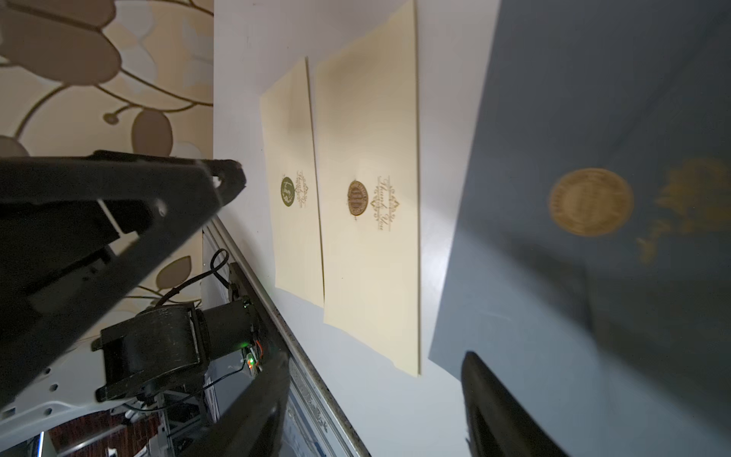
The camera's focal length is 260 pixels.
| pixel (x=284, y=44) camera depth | 10.3 inches |
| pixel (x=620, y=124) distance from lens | 3.7 inches |
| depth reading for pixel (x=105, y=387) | 10.4 inches |
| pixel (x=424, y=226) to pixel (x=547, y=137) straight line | 2.9 inches |
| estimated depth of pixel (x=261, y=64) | 11.9 inches |
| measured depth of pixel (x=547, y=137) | 4.4 inches |
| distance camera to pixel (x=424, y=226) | 6.3 inches |
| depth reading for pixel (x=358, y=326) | 8.6 inches |
